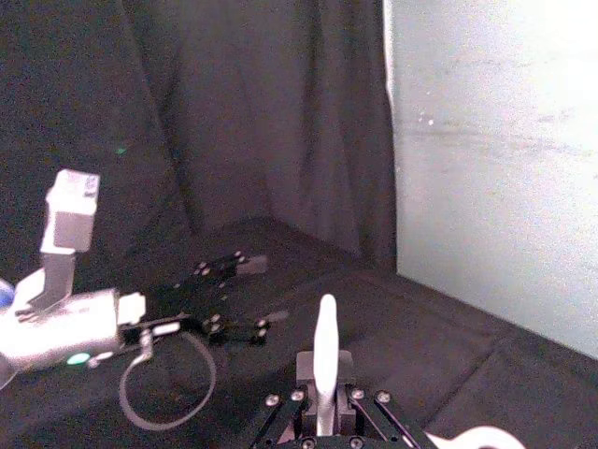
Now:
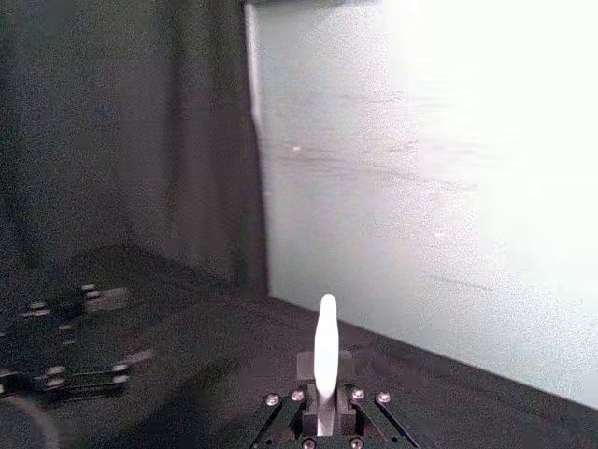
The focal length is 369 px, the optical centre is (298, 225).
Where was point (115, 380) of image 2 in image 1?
[258, 332]
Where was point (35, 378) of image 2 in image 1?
[202, 322]
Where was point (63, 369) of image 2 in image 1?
[220, 318]
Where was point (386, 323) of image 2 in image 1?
[525, 311]
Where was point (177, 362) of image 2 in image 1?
[307, 325]
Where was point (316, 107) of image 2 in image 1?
[454, 76]
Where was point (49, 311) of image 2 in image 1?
[209, 271]
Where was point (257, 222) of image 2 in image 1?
[386, 198]
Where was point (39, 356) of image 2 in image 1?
[203, 306]
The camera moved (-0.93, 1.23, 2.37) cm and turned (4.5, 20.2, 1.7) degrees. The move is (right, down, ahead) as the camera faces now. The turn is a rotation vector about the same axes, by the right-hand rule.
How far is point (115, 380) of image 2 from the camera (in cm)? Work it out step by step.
In image 1: (258, 332)
Lens distortion: small
Corrected for the turn = (258, 332) rotated by (-4.5, -20.2, -1.7) degrees = (116, 382)
Disparity in y = 382 - 380 = 2 px, too small to triangulate
Depth: about 27.4 cm
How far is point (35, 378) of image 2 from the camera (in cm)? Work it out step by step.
In image 1: (202, 322)
Lens distortion: small
Corrected for the turn = (202, 322) rotated by (-4.5, -20.2, -1.7) degrees = (41, 380)
Disparity in x = 41 - 35 = 6 px, too small to triangulate
Depth: about 25.6 cm
